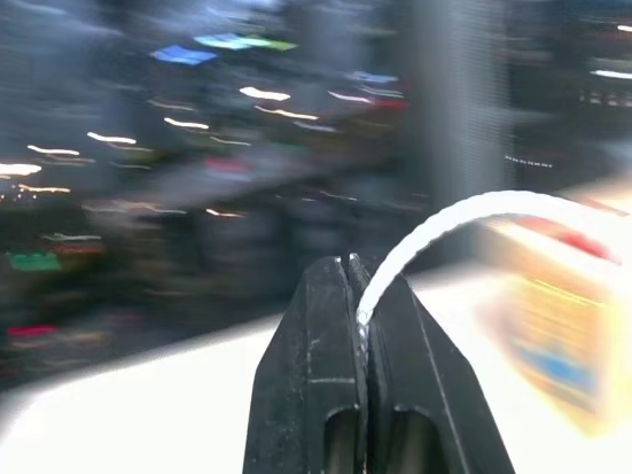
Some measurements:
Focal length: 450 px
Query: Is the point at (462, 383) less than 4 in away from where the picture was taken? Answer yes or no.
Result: Yes
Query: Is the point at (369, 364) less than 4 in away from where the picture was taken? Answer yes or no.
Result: Yes
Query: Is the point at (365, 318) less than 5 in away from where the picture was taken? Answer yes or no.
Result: Yes
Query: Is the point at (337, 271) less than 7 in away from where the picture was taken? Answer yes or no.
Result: Yes
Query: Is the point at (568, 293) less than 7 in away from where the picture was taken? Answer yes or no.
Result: No
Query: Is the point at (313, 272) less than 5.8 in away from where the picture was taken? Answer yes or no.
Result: Yes
